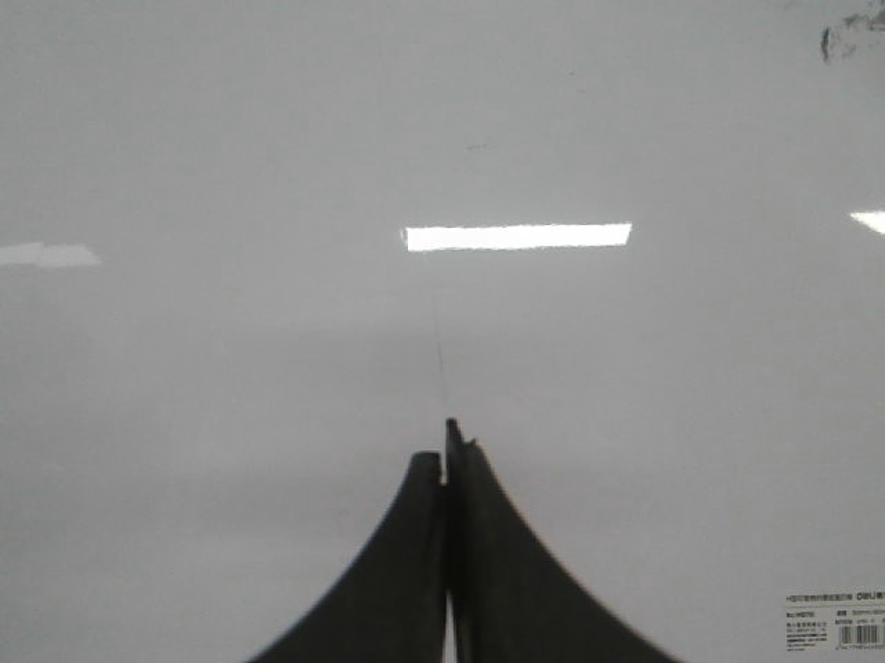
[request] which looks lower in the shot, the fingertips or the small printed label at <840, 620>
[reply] the small printed label at <840, 620>
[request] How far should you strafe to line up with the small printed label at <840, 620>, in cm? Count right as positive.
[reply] +18.7
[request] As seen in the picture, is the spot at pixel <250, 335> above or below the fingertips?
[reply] above
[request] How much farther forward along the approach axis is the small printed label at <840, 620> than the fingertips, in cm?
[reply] 15.7
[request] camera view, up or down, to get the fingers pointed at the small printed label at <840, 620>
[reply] down
